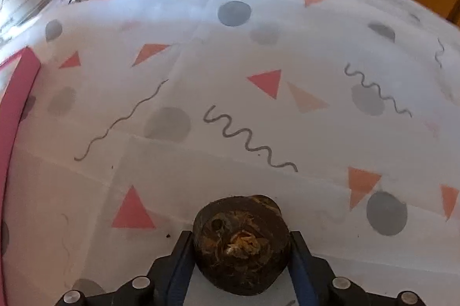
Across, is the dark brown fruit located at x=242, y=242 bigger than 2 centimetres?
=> Yes.
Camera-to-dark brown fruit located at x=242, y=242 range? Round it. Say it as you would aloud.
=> Ten centimetres.
